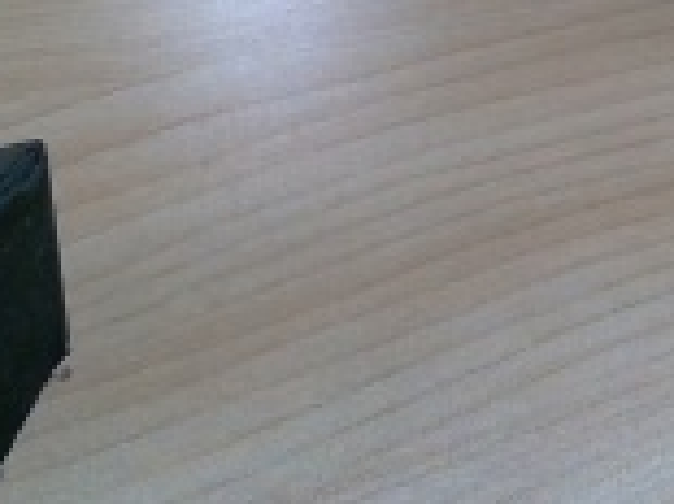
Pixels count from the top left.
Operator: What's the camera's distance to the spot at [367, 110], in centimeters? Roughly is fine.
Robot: It's about 18 cm away.
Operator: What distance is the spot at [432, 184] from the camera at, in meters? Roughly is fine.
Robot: About 0.17 m.
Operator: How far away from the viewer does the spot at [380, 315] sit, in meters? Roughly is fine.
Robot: Approximately 0.15 m.
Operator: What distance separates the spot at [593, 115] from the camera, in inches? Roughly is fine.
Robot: 7 in.
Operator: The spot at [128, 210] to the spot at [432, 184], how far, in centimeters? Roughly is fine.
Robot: My estimate is 5 cm.
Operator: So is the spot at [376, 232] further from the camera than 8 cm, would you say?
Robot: Yes.
